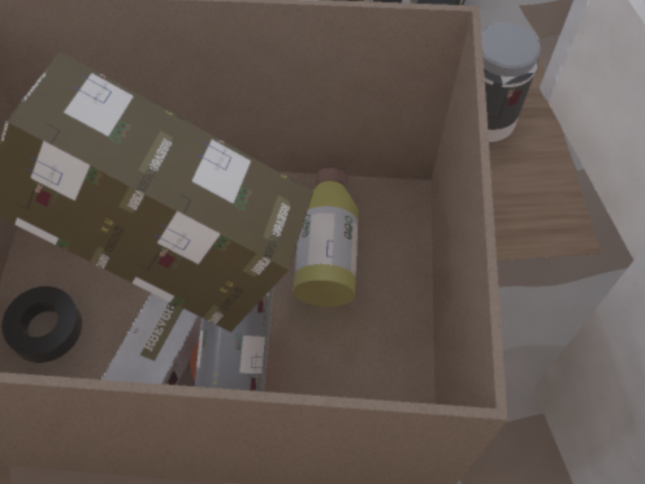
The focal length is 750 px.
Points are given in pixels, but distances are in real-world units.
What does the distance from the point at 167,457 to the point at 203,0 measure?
329mm

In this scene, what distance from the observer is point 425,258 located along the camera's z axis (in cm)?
68.3

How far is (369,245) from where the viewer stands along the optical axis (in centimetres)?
68.9

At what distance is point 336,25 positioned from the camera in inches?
21.81

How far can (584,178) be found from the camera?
731 millimetres

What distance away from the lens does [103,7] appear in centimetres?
54.9

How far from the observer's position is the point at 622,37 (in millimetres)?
436

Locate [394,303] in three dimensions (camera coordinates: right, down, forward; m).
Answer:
(0.063, 0.054, 0.660)

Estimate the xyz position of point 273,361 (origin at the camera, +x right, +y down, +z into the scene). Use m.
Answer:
(-0.041, 0.101, 0.633)

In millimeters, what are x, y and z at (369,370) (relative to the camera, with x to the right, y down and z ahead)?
(40, 107, 630)

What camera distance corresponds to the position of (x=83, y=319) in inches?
25.54

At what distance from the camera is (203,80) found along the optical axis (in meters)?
0.61

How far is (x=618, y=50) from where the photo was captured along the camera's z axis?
1.451 ft

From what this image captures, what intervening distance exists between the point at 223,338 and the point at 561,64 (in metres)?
0.31

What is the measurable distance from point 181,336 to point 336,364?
0.433 feet
